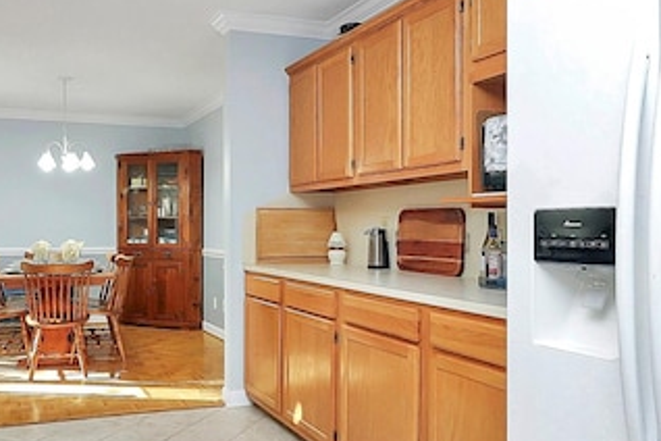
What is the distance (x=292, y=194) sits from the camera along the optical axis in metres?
4.01

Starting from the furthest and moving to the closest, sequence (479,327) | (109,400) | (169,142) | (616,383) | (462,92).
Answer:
(169,142) > (109,400) > (462,92) > (479,327) > (616,383)

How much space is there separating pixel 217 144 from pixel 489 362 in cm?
489

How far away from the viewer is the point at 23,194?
645 centimetres

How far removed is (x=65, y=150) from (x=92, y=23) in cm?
221

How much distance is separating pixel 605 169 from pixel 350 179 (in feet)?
6.67

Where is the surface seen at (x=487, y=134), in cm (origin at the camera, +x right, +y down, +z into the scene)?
(57, -32, 249)

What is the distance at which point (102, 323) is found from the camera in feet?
17.7

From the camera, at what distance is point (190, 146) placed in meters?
7.19

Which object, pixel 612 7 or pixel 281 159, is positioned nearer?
pixel 612 7

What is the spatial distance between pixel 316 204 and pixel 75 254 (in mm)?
2007

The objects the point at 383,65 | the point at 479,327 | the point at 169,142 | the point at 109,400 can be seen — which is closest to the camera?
the point at 479,327

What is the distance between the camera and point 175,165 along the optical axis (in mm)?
6688

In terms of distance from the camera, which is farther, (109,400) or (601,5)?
(109,400)

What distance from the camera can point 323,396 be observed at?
2942 mm

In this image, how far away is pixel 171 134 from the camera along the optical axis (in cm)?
730

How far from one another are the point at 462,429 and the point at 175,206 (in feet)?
17.1

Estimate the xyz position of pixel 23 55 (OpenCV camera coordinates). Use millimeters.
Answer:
(-2363, -1283, 4415)

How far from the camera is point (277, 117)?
13.1ft

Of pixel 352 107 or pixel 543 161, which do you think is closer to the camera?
pixel 543 161

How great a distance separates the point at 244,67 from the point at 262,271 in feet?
4.32

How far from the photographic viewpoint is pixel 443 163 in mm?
2733

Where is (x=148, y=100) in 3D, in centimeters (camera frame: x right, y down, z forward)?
(-191, -125, 618)
